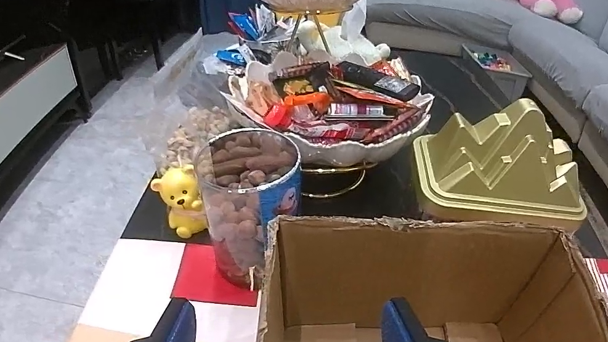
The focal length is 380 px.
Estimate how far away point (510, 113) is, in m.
0.331
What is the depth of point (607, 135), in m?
0.857
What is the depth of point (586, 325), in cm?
20.3
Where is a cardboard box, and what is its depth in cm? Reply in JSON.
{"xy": [509, 293], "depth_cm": 30.0}
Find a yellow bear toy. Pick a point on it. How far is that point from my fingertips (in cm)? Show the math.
Where the fingertips would meet: at (287, 306), depth ≈ 13.1 cm
Yellow bear toy: at (177, 187), depth ≈ 42.1 cm
Forward = object depth − fingertip depth = 42.1 − 13.1 = 29.0 cm
Right of the fingertips ≈ -12.7 cm
Down from the fingertips ≈ -5.8 cm
Straight-line distance = √(forward² + right² + down²) = √(29.0² + (-12.7)² + (-5.8)²) = 32.2 cm
